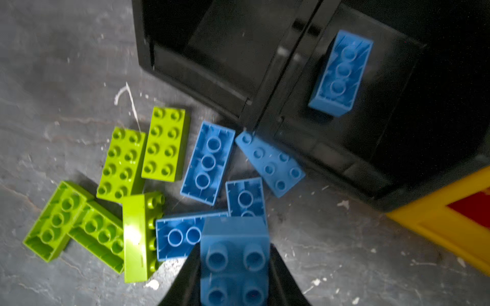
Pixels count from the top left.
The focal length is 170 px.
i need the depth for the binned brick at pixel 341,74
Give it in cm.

Estimated at 15.1 cm.

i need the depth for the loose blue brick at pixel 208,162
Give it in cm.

Estimated at 15.7 cm.

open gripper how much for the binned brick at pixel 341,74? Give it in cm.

The binned brick at pixel 341,74: about 3.1 cm.

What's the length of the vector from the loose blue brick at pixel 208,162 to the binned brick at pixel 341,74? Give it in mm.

Just about 139 mm.

